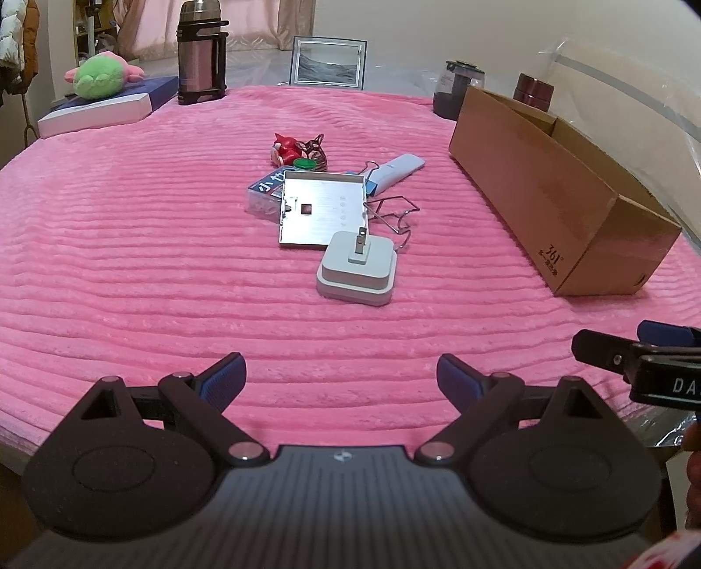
How wide should I open the fingers to get around the silver metal plate seen at [322, 204]? [inches] About 3.5 in
Estimate the real-world distance between the cardboard box seen at [590, 226] and the silver metal plate seen at [322, 204]. [inches] About 10.7 in
